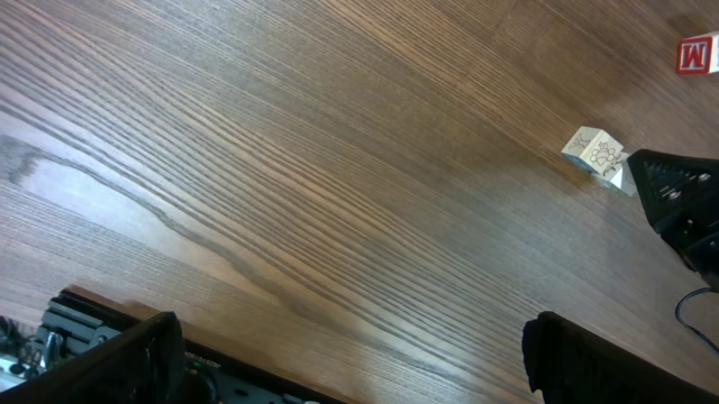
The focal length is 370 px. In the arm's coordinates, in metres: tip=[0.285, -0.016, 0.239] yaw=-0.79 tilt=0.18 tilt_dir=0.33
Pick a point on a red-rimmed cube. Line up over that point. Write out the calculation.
Red-rimmed cube: at (698, 56)
Going straight down, the gripper lands at: (337, 158)
Gap right in the image ≈ 0.314 m
Gap up in the image ≈ 0.093 m
Image right, in the arm's axes = (cos(yaw), sin(yaw)) = (cos(-0.79), sin(-0.79)) = (0.704, -0.710)
Image up, in the arm's axes = (-sin(yaw), cos(yaw)) = (0.710, 0.704)
Move = gap right × image right + gap up × image up = 0.314 × (0.704, -0.710) + 0.093 × (0.710, 0.704) = (0.287, -0.157) m
Target = tip + move = (0.285, -0.016) + (0.287, -0.157) = (0.572, -0.173) m
Distance to move = √(0.287² + (-0.157)²) = 0.327 m
Lined up before the move (within 0.02 m)? 0.327 ≥ 0.02, so no
